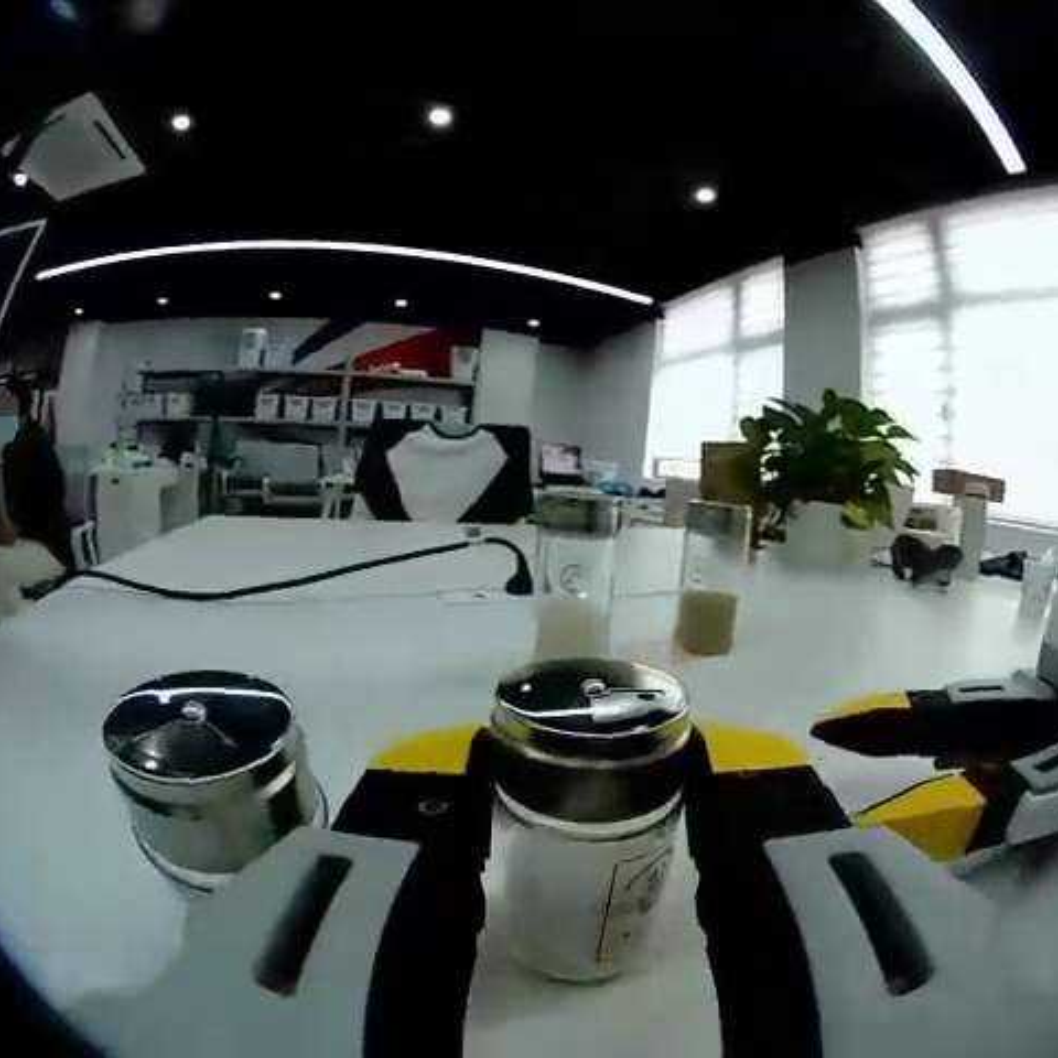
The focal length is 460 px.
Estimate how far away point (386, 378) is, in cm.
450.2
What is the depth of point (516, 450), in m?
1.17
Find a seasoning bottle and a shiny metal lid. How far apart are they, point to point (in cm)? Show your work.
Seasoning bottle: pixel (717, 527), depth ≈ 35.0 cm
Shiny metal lid: pixel (585, 516), depth ≈ 28.3 cm
Offset across the image ≈ 10.1 cm
Depth offset = 35.0 - 28.3 = 6.7 cm
Total distance = √(offset across the image² + depth offset²) = √(10.1² + 6.7²) = 12.1 cm
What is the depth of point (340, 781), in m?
0.16
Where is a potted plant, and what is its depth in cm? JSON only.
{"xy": [825, 468], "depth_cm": 82.5}
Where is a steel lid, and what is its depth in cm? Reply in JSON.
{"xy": [569, 710], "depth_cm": 9.1}
